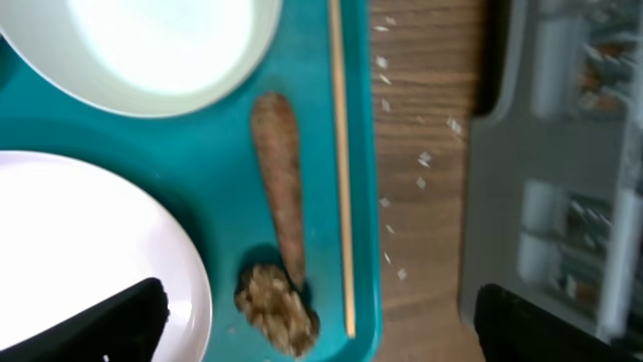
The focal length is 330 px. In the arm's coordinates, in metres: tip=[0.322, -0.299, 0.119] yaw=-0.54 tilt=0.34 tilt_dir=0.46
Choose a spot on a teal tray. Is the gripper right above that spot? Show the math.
Teal tray: pixel (184, 156)
Where the gripper would land: (287, 209)
Gap right in the image ~ -0.061 m
Gap up in the image ~ 0.031 m
Image right, in the arm's axes = (cos(yaw), sin(yaw)) = (cos(-0.54), sin(-0.54)) = (0.858, -0.514)
Image up, in the arm's axes = (-sin(yaw), cos(yaw)) = (0.514, 0.858)
Move = gap right * image right + gap up * image up = -0.061 * (0.858, -0.514) + 0.031 * (0.514, 0.858) = (-0.036, 0.058) m
Target = tip + move = (0.322, -0.299) + (-0.036, 0.058) = (0.286, -0.241) m
Length of the move = sqrt((-0.036)**2 + 0.058**2) = 0.068 m
Lined up (within 0.02 m)? 0.068 >= 0.02, so no
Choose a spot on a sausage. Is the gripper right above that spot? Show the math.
Sausage: pixel (273, 122)
Where the gripper would land: (287, 209)
Gap right in the image ~ -0.008 m
Gap up in the image ~ 0.051 m
Image right, in the arm's axes = (cos(yaw), sin(yaw)) = (cos(-0.54), sin(-0.54)) = (0.858, -0.514)
Image up, in the arm's axes = (-sin(yaw), cos(yaw)) = (0.514, 0.858)
Move = gap right * image right + gap up * image up = -0.008 * (0.858, -0.514) + 0.051 * (0.514, 0.858) = (0.019, 0.048) m
Target = tip + move = (0.322, -0.299) + (0.019, 0.048) = (0.341, -0.251) m
Length of the move = sqrt(0.019**2 + 0.048**2) = 0.052 m
Lined up (within 0.02 m)? 0.052 >= 0.02, so no
